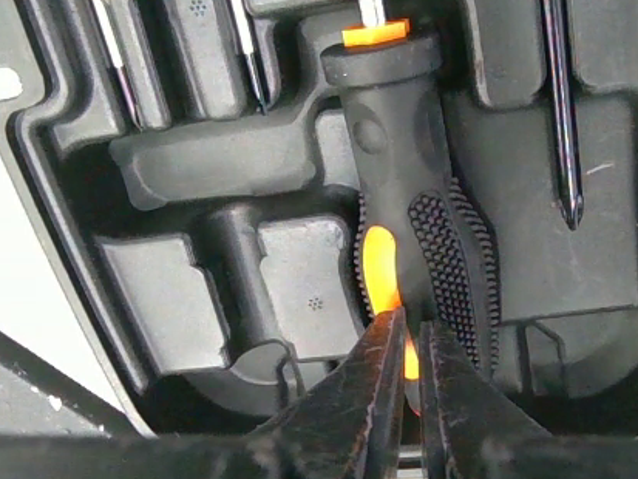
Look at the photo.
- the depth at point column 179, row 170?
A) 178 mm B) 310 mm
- A) 178 mm
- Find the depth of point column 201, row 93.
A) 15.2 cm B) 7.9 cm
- A) 15.2 cm
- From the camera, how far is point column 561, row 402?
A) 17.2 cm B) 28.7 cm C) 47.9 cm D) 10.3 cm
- A) 17.2 cm
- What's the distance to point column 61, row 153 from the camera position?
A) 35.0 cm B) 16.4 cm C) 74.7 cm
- B) 16.4 cm
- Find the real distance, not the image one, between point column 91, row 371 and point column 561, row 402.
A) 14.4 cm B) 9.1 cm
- A) 14.4 cm
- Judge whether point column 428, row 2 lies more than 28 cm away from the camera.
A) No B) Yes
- A) No
